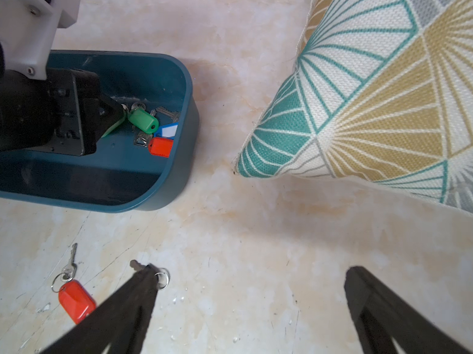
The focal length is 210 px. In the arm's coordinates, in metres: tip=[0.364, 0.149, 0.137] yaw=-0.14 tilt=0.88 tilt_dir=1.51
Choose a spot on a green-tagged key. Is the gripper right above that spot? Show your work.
Green-tagged key: at (147, 123)
Spot straight below the gripper: (259, 274)
Offset right in the picture ≈ -0.145 m
Offset up in the picture ≈ 0.166 m
Picture right, in the arm's axes = (cos(yaw), sin(yaw)) = (cos(-0.14), sin(-0.14)) = (0.990, -0.140)
Picture up, in the arm's axes = (-sin(yaw), cos(yaw)) = (0.140, 0.990)
Move = offset right × picture right + offset up × picture up = -0.145 × (0.990, -0.140) + 0.166 × (0.140, 0.990) = (-0.120, 0.185) m
Target = tip + move = (0.364, 0.149) + (-0.120, 0.185) = (0.244, 0.334) m
Length of the move = √((-0.120)² + 0.185²) = 0.221 m
Lined up (within 0.02 m)? 0.221 ≥ 0.02, so no
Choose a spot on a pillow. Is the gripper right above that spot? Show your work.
Pillow: at (406, 103)
Spot straight below the gripper: (259, 274)
Offset right in the picture ≈ 0.093 m
Offset up in the picture ≈ 0.091 m
Picture right, in the arm's axes = (cos(yaw), sin(yaw)) = (cos(-0.14), sin(-0.14)) = (0.990, -0.140)
Picture up, in the arm's axes = (-sin(yaw), cos(yaw)) = (0.140, 0.990)
Move = offset right × picture right + offset up × picture up = 0.093 × (0.990, -0.140) + 0.091 × (0.140, 0.990) = (0.105, 0.077) m
Target = tip + move = (0.364, 0.149) + (0.105, 0.077) = (0.469, 0.226) m
Length of the move = √(0.105² + 0.077²) = 0.130 m
Lined up (within 0.02 m)? 0.130 ≥ 0.02, so no
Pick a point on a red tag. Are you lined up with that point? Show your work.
Red tag: at (76, 301)
Spot straight below the gripper: (259, 274)
Offset right in the picture ≈ -0.189 m
Offset up in the picture ≈ -0.027 m
Picture right, in the arm's axes = (cos(yaw), sin(yaw)) = (cos(-0.14), sin(-0.14)) = (0.990, -0.140)
Picture up, in the arm's axes = (-sin(yaw), cos(yaw)) = (0.140, 0.990)
Move = offset right × picture right + offset up × picture up = -0.189 × (0.990, -0.140) + (-0.027) × (0.140, 0.990) = (-0.191, 0.000) m
Target = tip + move = (0.364, 0.149) + (-0.191, 0.000) = (0.173, 0.149) m
Length of the move = √((-0.191)² + 0.000²) = 0.191 m
Lined up (within 0.02 m)? 0.191 ≥ 0.02, so no
